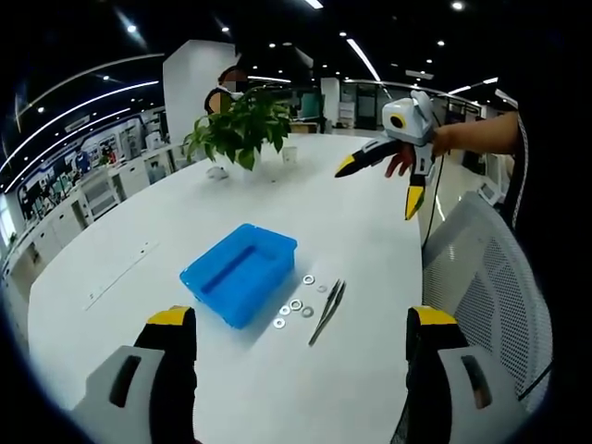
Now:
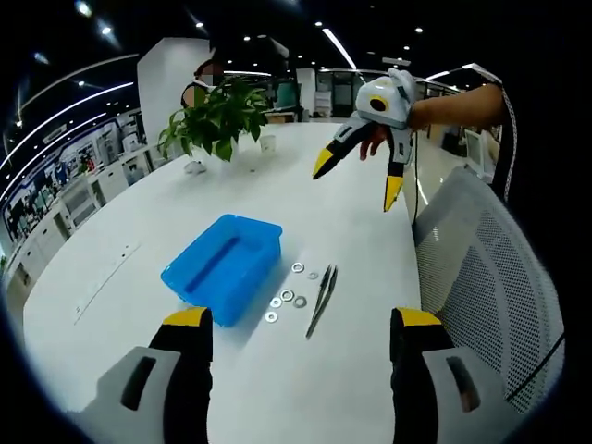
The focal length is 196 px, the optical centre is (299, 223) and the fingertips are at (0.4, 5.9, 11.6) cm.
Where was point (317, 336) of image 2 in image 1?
[321, 344]
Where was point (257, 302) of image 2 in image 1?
[267, 308]
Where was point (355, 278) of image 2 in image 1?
[363, 293]
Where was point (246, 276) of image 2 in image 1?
[259, 283]
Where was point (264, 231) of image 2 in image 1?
[279, 243]
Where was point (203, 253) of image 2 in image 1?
[220, 259]
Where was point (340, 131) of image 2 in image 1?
[366, 145]
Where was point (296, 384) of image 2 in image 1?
[296, 386]
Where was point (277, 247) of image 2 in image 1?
[291, 259]
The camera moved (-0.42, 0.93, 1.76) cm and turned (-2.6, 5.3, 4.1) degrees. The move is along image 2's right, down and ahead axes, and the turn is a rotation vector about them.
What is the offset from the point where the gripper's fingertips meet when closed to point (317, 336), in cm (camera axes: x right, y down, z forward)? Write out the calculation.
Match in image 1: (321, 344)
Lens distortion: too large to triangulate
Depth by eye ≈ 20.7 cm
Right of the camera ≈ 2.1 cm
Down from the camera ≈ 13.5 cm
From the fingertips = (right, down, depth) − fingertips = (2.1, 13.5, 20.7) − (0.4, 5.9, 11.6) = (1.7, 7.6, 9.1) cm
Between the fingers? no
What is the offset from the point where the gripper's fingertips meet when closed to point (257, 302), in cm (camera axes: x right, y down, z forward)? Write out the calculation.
Match in image 1: (267, 308)
Lens distortion: small
With the camera's turn undone = (267, 308) rotated by (2.6, -5.3, -4.1) degrees = (255, 302)
Shift in x = 255 − 257 = -2 px, too small to triangulate
Depth by eye ≈ 25.0 cm
Right of the camera ≈ -5.8 cm
Down from the camera ≈ 10.8 cm
From the fingertips = (right, down, depth) − fingertips = (-5.8, 10.8, 25.0) − (0.4, 5.9, 11.6) = (-6.2, 4.9, 13.4) cm
Between the fingers? no
